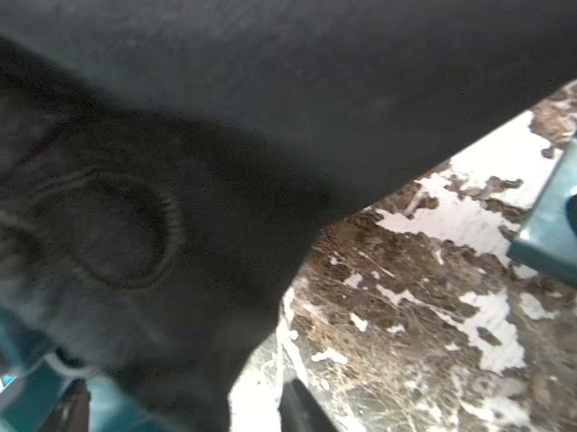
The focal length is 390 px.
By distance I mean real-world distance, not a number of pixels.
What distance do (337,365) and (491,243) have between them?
4.26 inches

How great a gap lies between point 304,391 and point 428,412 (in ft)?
0.579

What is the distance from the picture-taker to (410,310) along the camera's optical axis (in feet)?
0.857

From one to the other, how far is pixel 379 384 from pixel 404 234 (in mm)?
84

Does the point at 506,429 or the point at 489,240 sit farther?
the point at 489,240

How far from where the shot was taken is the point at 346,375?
0.261 meters

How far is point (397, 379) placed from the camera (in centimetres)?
25.3

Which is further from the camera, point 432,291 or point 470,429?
point 432,291

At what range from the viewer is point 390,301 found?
0.870ft

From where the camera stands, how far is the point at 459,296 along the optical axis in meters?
0.256

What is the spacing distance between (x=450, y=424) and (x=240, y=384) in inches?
4.61

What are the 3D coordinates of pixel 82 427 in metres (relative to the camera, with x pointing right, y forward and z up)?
(-0.044, 0.080, -0.043)

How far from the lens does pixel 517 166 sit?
0.266 m

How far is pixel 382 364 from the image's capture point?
0.257 m

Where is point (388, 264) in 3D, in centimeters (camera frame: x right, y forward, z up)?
(5.6, 27.1, -2.6)

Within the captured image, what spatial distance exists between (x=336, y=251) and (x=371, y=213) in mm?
32

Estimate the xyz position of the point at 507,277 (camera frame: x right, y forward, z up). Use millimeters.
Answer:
(110, 253, -28)

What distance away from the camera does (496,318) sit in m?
0.249

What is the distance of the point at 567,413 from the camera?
0.762ft

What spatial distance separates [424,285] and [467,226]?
0.132 ft
